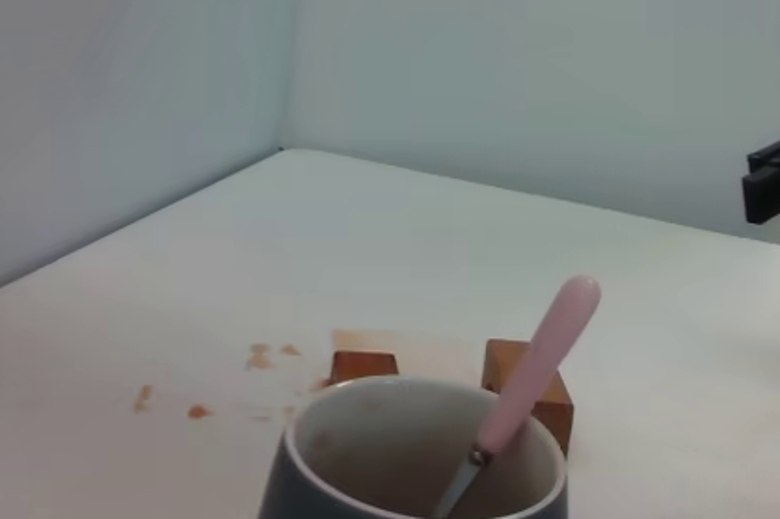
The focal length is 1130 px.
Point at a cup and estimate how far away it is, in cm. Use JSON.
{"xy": [371, 452], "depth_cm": 34.8}
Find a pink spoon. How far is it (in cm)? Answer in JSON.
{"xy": [578, 298], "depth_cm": 33.8}
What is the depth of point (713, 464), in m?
0.51
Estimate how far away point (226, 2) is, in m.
0.81
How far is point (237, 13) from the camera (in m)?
0.83
